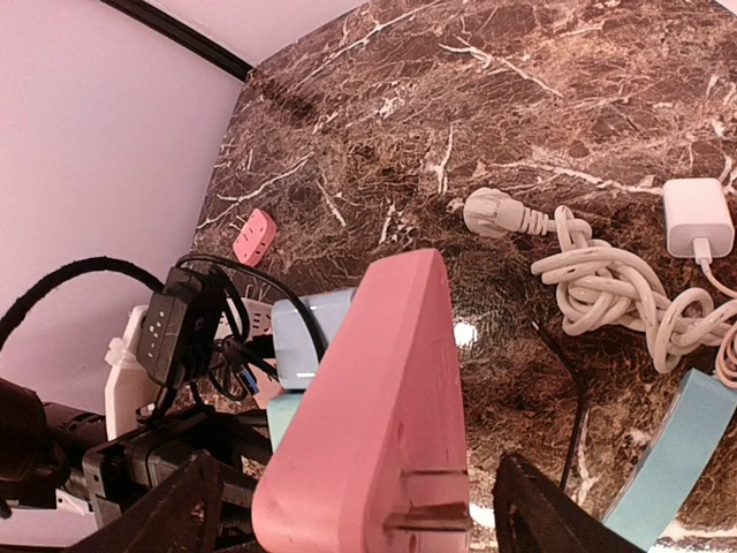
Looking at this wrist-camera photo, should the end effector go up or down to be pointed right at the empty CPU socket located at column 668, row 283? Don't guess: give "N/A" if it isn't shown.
N/A
Point to a pink socket, then give the depth in metres. Don't guess: give "N/A" if it isn't shown.
column 380, row 380, 0.107 m
